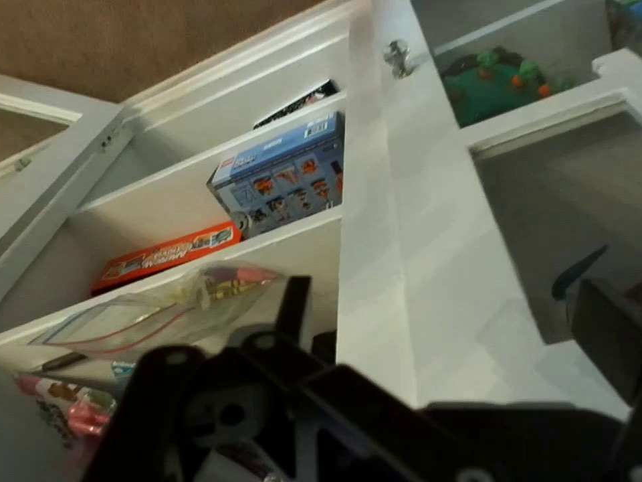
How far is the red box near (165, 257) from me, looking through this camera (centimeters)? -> 79.2 centimetres
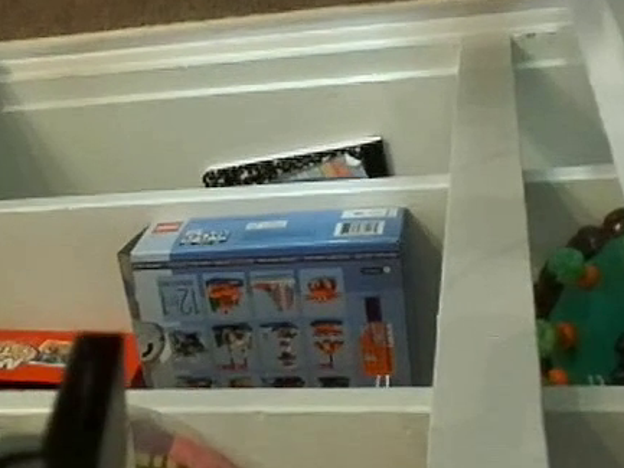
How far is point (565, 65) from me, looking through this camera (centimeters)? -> 101.0 centimetres
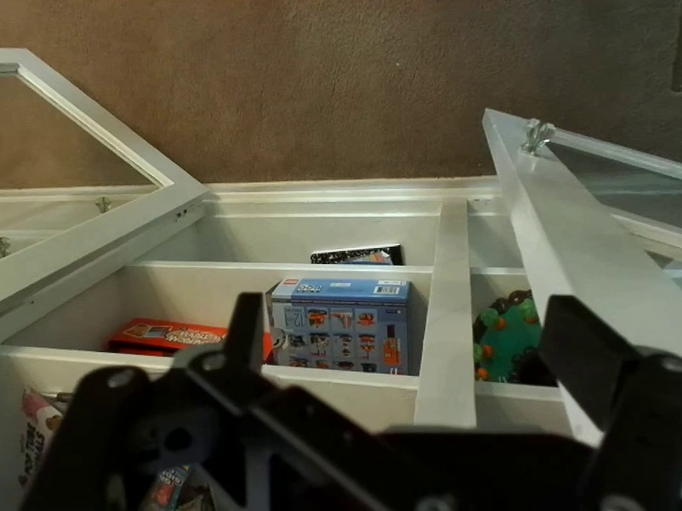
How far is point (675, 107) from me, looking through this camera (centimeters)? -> 98.6 centimetres
